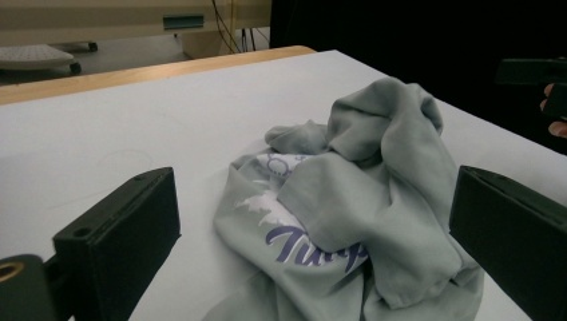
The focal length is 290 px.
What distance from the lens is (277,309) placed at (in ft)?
0.644

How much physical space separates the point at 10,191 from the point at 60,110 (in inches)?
5.28

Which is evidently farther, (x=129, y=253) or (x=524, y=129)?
(x=524, y=129)

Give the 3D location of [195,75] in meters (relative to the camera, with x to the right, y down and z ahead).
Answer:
(-0.140, -0.135, 0.460)

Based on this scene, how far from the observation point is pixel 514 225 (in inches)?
2.63

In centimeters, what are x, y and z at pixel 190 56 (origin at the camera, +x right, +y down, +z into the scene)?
(-63.0, -70.3, 195.7)

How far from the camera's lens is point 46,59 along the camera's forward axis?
4.627 feet

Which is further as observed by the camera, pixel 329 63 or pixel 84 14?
pixel 84 14

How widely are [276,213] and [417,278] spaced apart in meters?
0.107

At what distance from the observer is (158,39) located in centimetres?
211.6

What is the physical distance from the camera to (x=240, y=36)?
64.82 inches

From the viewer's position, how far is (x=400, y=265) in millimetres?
190

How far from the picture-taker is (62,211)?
0.771 ft

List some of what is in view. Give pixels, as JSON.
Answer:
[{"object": "garment", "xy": [381, 166]}]

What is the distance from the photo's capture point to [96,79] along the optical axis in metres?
0.447

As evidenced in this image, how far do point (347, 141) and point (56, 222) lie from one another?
242 millimetres

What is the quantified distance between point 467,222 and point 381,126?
0.537 feet

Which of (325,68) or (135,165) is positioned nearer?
(135,165)
